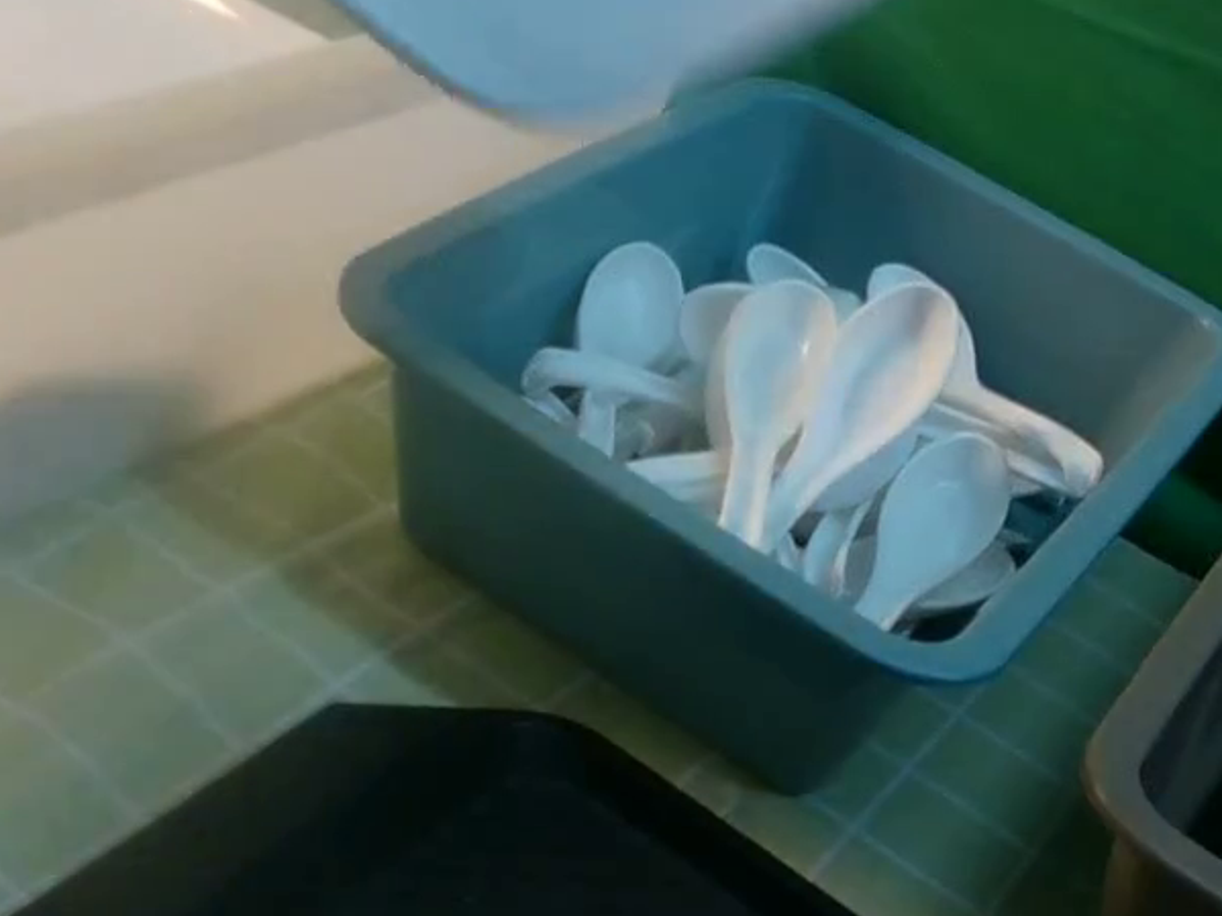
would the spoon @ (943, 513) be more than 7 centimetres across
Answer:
No.
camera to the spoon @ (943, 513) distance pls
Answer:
Approximately 0.644 metres.
